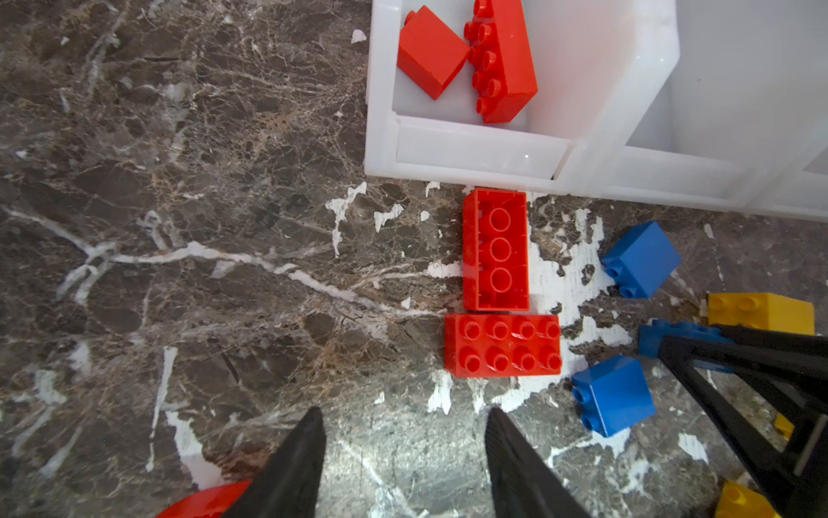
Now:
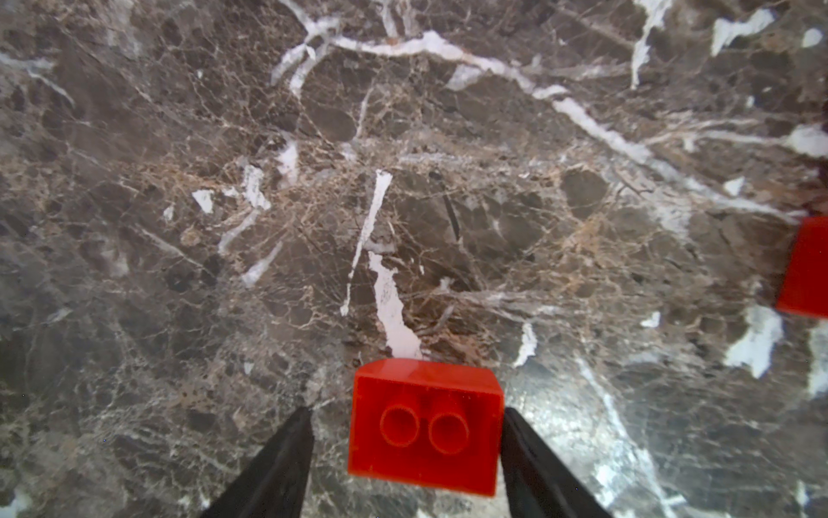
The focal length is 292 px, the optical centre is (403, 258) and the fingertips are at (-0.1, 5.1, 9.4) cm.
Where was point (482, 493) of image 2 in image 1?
out of view
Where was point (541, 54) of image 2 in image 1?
[274, 246]
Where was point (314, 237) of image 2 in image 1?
[113, 414]
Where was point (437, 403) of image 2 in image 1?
out of view
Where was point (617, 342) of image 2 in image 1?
[362, 420]
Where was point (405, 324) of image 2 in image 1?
[206, 460]
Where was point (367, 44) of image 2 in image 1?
[142, 257]
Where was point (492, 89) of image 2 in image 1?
[245, 273]
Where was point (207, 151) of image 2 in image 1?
out of view
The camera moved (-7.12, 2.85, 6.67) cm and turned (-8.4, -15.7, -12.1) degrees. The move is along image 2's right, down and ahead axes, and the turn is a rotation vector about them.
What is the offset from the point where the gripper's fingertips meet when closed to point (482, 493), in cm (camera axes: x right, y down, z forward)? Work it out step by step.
In image 1: out of view, so can't triangulate
Depth ≈ 8.9 cm
Right of the camera ≈ 2.4 cm
Down from the camera ≈ 6.7 cm
From the fingertips = (right, down, depth) - fingertips = (2.4, 6.7, 8.9) - (-0.1, 5.1, 9.4) = (2.5, 1.6, -0.5) cm
Between the fingers? maybe
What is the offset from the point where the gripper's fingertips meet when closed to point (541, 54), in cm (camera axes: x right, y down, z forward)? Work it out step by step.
In image 1: (274, 246)
Lens distortion: small
Without the rotation = (274, 246) rotated by (8.4, 15.7, 12.1) degrees = (368, 188)
Disparity in x = 368 - 541 = -173 px
Pixels from centre = 368 - 403 = -35 px
Depth = (focal length × move right - pixels from centre × move ahead) / disparity = (292 × (-7.12) - (-35) × 6.67) / (-173) = (-2079.04 - (-233.45)) / (-173) = -1845.59 / (-173) = 10.7 cm
Right of the camera ≈ 5.1 cm
Down from the camera ≈ -7.0 cm
From the fingertips = (right, down, depth) - fingertips = (5.1, -7.0, 10.7) - (-0.1, 5.1, 9.4) = (5.2, -12.1, 1.3) cm
Between the fingers? no
